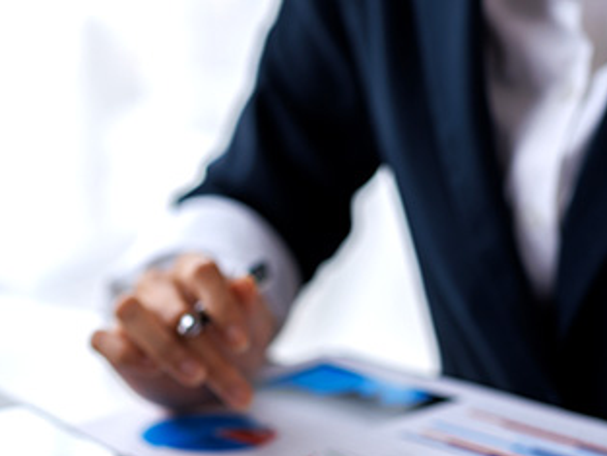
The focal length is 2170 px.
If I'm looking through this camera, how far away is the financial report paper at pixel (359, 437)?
approx. 1.17 m
